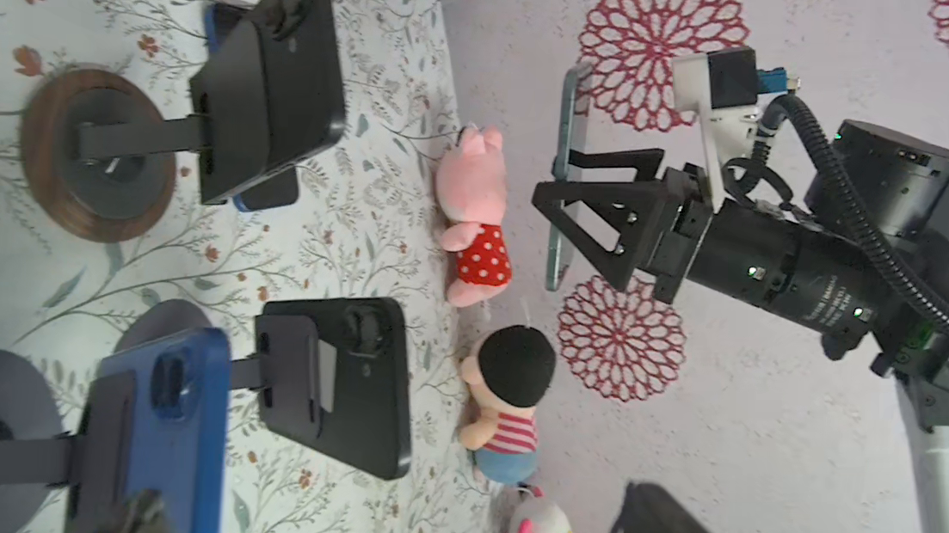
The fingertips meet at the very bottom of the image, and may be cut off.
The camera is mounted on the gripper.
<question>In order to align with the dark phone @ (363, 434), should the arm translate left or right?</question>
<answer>Left</answer>
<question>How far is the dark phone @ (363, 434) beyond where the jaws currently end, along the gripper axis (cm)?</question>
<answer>12.3 cm</answer>
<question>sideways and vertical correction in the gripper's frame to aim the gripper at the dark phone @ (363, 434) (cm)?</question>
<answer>1.6 cm to the left, 12.0 cm down</answer>
